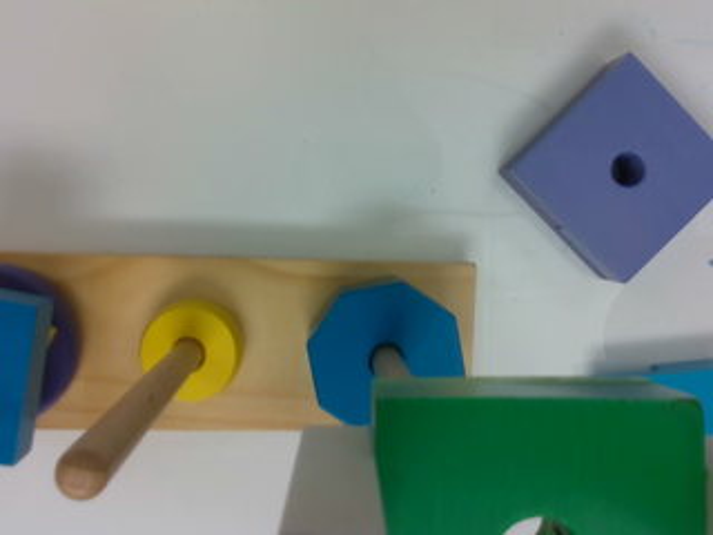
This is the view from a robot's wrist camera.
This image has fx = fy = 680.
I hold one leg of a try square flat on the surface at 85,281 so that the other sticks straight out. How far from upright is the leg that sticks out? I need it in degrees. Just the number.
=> 0
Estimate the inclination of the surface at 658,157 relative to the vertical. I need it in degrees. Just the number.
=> 89
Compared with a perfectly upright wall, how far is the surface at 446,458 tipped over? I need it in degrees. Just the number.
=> 80
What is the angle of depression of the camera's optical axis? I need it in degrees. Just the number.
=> 85
